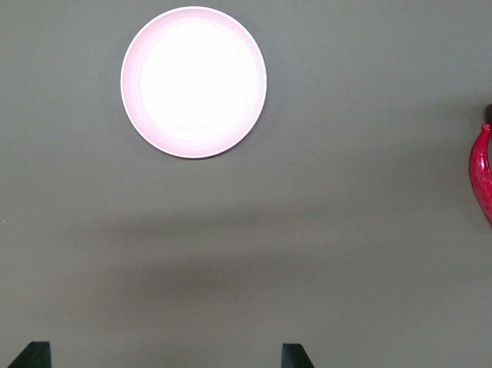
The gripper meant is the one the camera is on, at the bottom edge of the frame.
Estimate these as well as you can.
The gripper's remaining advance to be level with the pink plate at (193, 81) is 39.5 cm.
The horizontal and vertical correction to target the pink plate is 1.1 cm right and 19.8 cm up.
